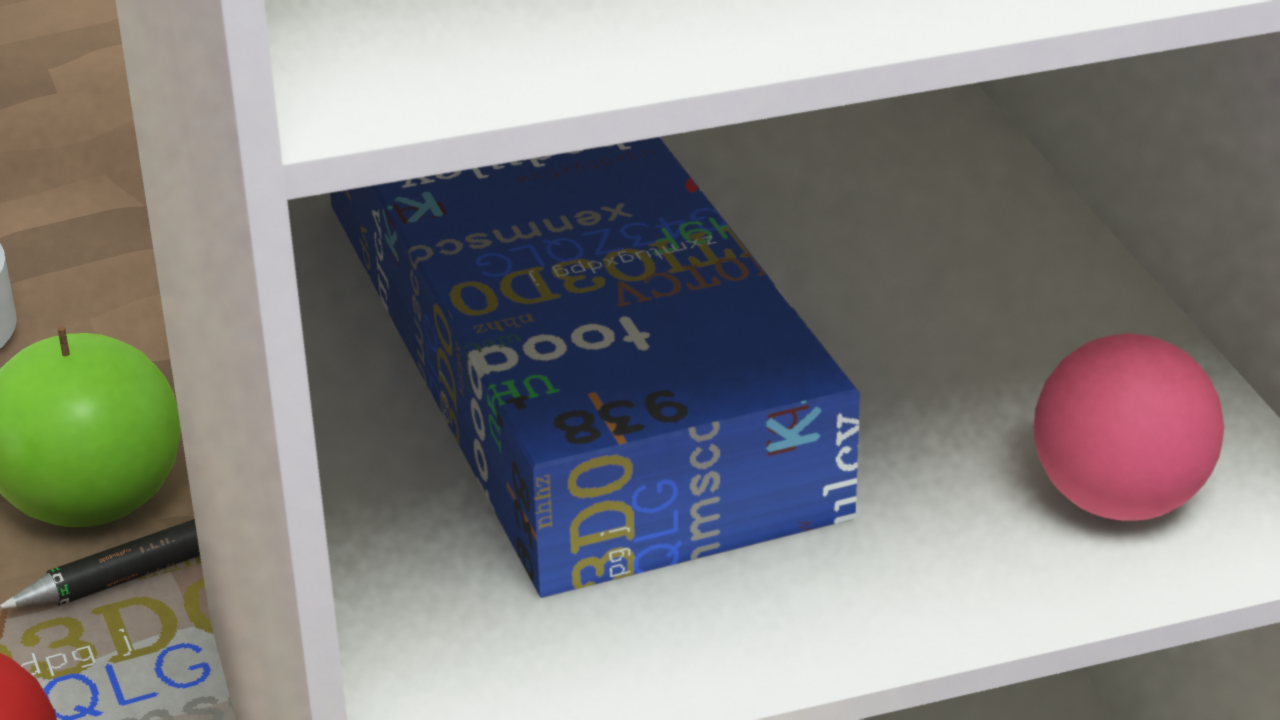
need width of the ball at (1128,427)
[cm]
4.2
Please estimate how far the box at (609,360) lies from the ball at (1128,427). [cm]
11.7
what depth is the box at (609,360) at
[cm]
57.2
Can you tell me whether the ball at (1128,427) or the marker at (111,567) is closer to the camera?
ball
